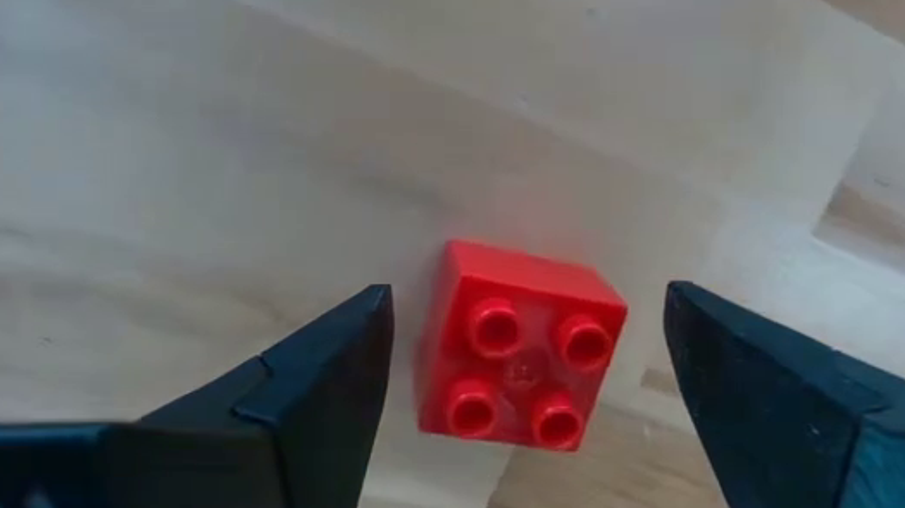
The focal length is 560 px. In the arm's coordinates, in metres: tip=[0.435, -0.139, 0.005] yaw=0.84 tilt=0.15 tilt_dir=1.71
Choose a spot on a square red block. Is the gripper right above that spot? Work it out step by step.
Square red block: pixel (521, 341)
Where the gripper would land: (537, 306)
Error right in the picture ~ -0.006 m
Error up in the picture ~ 0.000 m
Picture right, in the arm's axes = (cos(yaw), sin(yaw)) = (cos(0.84), sin(0.84)) = (0.667, 0.745)
Picture up, in the arm's axes = (-sin(yaw), cos(yaw)) = (-0.745, 0.667)
Move = error right * picture right + error up * picture up = -0.006 * (0.667, 0.745) + 0.000 * (-0.745, 0.667) = (-0.004, -0.004) m
Target = tip + move = (0.435, -0.139) + (-0.004, -0.004) = (0.431, -0.143) m
Length of the move = sqrt((-0.004)**2 + (-0.004)**2) = 0.006 m
Lined up (within 0.02 m)? 0.006 < 0.02, so yes
